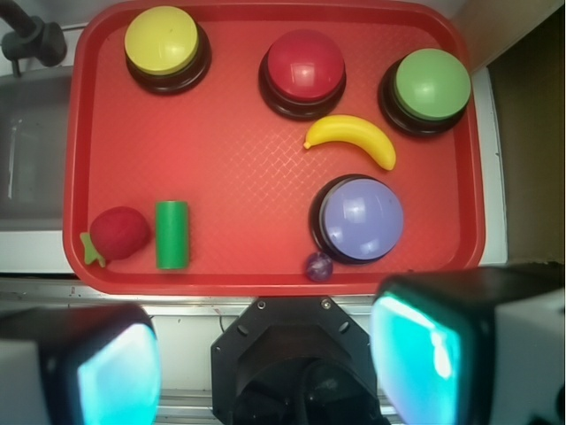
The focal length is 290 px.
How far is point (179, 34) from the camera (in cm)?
26.5
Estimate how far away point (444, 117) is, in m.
0.258
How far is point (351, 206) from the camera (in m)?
0.253
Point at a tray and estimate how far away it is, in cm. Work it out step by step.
Pixel: (207, 146)
Edge pixels: (68, 147), (478, 147)
Span in pixels = 478 − 68 = 410 px
Physical span ≈ 39.8 cm
Depth = focal length × physical span ÷ span in pixels = 290 × 39.8 ÷ 410 = 28.2 cm
